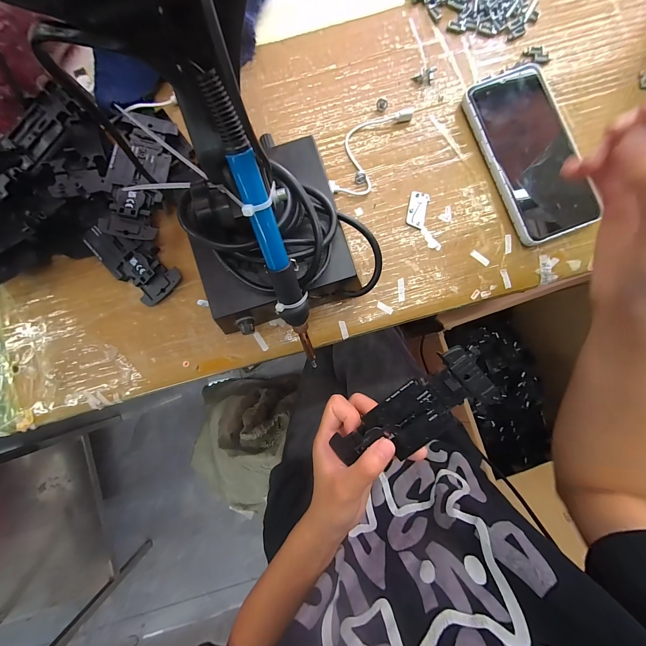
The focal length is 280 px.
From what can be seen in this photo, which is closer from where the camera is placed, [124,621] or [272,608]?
[272,608]

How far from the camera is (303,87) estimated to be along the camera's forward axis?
0.932 ft

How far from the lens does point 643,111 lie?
140mm

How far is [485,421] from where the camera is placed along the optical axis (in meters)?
0.942

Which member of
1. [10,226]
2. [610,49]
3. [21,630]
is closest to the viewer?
[10,226]

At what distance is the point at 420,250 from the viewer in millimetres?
271

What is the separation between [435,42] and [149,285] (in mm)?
379

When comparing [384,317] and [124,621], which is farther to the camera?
[124,621]

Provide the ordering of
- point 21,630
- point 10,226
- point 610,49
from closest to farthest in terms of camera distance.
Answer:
1. point 10,226
2. point 610,49
3. point 21,630

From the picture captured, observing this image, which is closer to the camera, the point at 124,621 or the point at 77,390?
the point at 77,390

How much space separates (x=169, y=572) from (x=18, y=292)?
1.218 meters

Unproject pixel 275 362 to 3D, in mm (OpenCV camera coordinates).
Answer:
(-184, 154, 1072)

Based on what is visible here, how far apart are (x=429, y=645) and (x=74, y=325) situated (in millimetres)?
399

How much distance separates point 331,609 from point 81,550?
1.276 metres

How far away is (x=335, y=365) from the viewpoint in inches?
19.47

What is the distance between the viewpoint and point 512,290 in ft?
0.887

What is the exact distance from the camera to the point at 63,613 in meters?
0.966

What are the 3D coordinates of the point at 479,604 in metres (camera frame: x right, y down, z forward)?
(0.118, 0.214, 0.209)

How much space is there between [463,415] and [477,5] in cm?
67.5

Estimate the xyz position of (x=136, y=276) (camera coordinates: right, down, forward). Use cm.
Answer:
(-17.5, -4.4, 25.8)

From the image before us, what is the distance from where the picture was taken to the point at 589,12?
283 millimetres

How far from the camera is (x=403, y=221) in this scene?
0.271m

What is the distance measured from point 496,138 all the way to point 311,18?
0.748 feet
